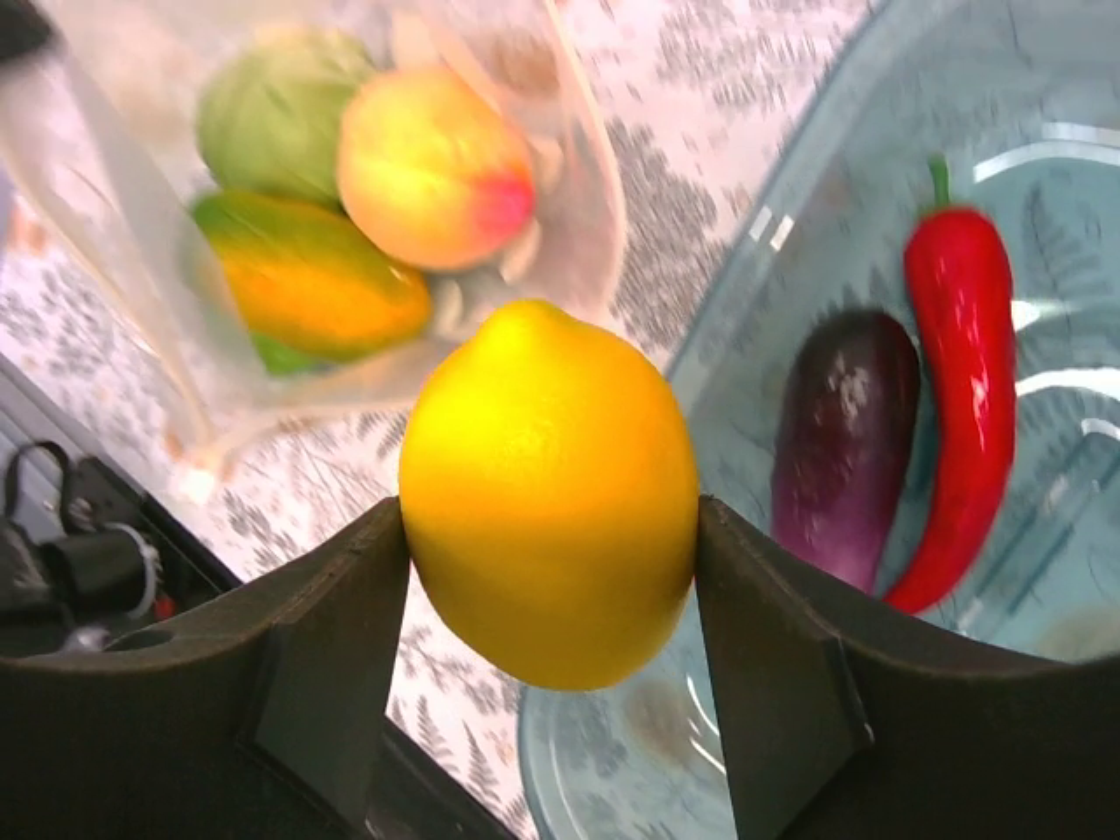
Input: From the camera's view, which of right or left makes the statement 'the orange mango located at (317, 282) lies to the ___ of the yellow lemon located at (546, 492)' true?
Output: left
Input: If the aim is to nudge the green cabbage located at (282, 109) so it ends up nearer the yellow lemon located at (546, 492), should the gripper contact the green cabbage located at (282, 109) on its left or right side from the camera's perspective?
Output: left
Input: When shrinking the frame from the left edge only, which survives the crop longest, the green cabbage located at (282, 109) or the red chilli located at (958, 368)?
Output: the red chilli
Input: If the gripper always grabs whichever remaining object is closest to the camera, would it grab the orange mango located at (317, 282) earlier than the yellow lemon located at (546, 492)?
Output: no
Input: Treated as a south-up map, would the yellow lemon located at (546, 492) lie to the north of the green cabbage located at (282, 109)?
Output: yes
